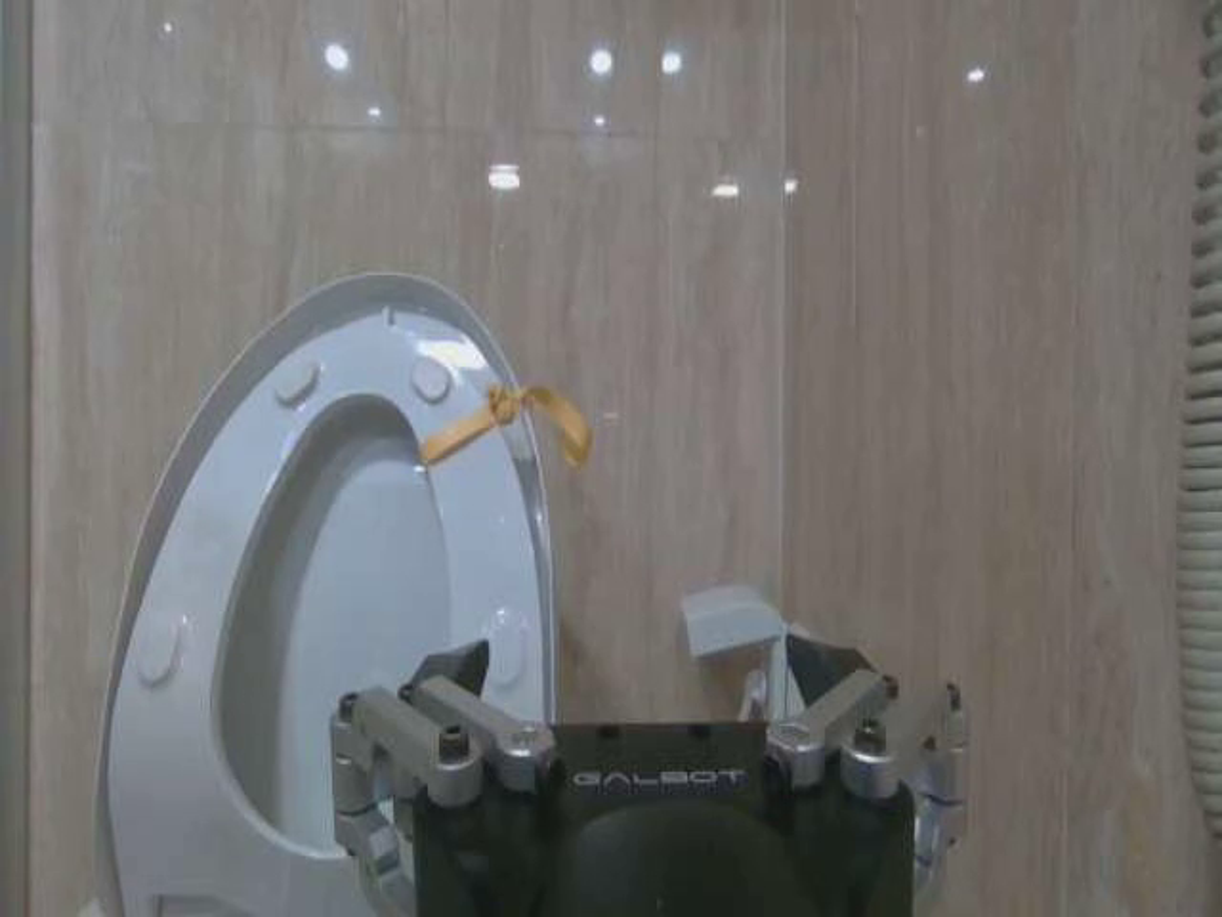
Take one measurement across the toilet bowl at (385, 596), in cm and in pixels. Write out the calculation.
Physical size ≈ 38.1 cm
Edges: (125, 596), (550, 596)
Size in pixels = 550 - 125 = 425 px
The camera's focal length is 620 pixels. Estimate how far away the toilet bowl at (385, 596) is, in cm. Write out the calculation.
Depth = focal length · physical size / size in pixels = 620 · 38.1 / 425 = 55.6 cm
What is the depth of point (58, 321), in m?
0.839
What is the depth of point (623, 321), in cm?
85.4
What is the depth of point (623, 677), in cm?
81.6
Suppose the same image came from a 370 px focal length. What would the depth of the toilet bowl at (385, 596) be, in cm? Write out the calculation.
Depth = focal length · physical size / size in pixels = 370 · 38.1 / 425 = 33.2 cm
